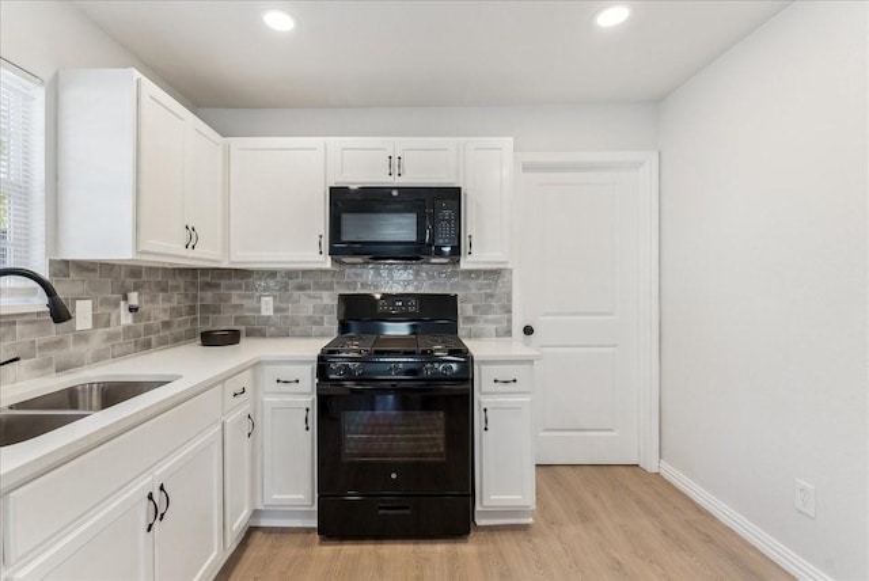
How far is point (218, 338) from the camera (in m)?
2.51
